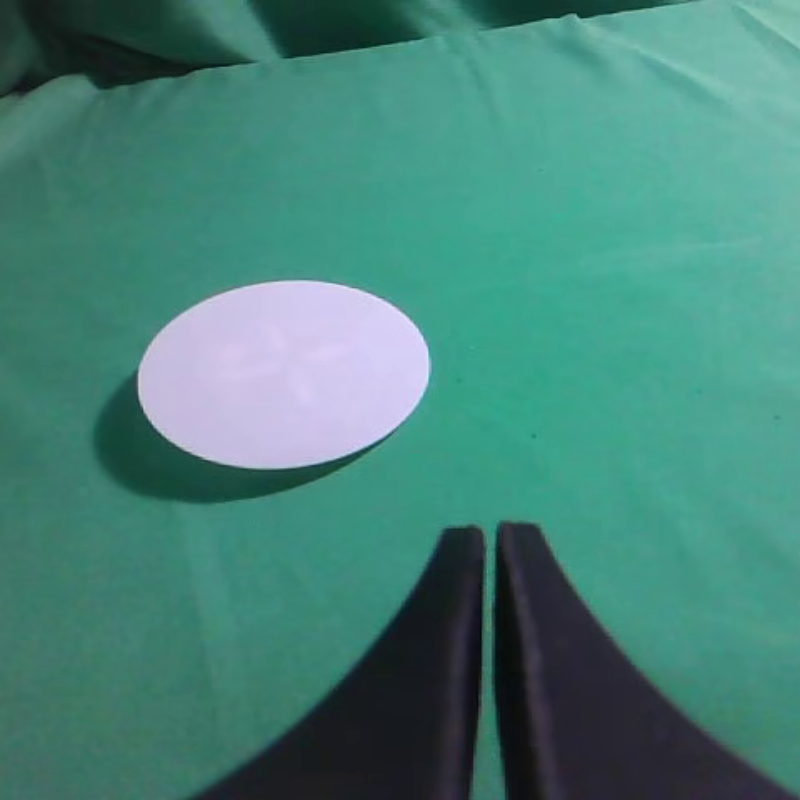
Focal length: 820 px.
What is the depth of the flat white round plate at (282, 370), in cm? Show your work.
True size: about 11.8 cm
Opposite edges: (137, 375), (429, 375)
Size in the image = 429 - 137 = 292 px
Distance = focal length * true size / size in the image = 820 * 11.8 / 292 = 33.1 cm
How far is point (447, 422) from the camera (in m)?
0.323
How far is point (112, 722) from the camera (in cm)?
23.7
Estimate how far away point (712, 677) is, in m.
0.235
